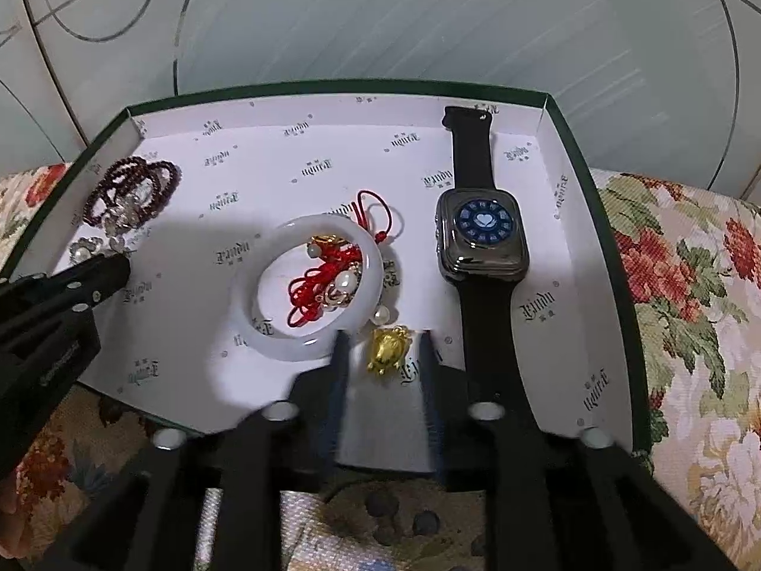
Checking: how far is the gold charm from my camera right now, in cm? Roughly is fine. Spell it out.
Fourteen centimetres
